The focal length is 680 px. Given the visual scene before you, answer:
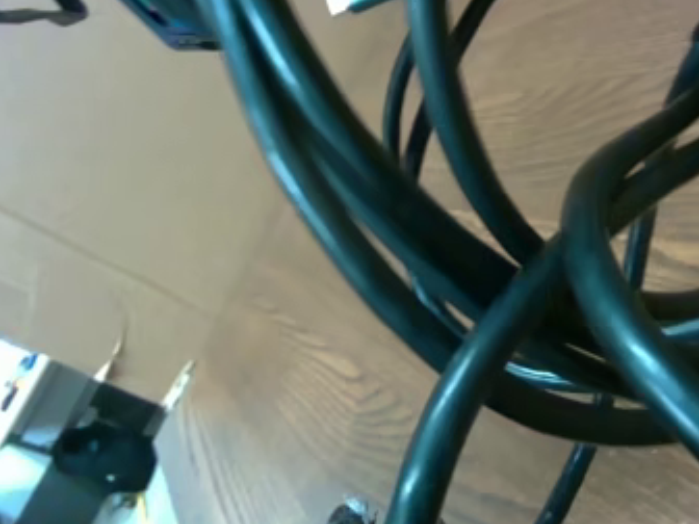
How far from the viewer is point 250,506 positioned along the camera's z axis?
0.623 metres

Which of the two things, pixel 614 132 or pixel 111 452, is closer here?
pixel 614 132

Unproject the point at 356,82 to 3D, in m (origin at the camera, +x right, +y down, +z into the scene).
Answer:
(0.013, -0.267, 1.022)

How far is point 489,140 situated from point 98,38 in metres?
0.532

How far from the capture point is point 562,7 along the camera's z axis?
0.607m

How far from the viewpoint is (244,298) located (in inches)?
36.93

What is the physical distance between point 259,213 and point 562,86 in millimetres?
544

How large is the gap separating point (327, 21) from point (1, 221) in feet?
1.721

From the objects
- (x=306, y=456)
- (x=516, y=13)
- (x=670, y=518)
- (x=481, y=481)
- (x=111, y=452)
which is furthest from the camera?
(x=111, y=452)

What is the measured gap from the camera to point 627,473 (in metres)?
0.315

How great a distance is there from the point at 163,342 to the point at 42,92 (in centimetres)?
35.1

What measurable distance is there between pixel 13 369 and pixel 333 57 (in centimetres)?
269.1

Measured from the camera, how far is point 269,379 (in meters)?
0.734

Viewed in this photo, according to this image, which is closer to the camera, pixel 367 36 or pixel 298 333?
pixel 298 333

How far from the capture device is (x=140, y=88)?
89.4 centimetres

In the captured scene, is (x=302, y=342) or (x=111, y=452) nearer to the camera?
(x=302, y=342)

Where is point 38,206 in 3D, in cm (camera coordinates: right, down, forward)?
(-37.9, -6.6, 86.5)

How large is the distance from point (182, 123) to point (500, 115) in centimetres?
48.3

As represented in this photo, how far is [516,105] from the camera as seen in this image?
585 mm

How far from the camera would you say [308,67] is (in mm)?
82

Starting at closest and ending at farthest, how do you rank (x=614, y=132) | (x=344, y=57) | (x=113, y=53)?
(x=614, y=132)
(x=113, y=53)
(x=344, y=57)

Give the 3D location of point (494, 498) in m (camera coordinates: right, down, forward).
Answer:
(0.084, 0.137, 0.378)

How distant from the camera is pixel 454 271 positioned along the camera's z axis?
0.285 ft
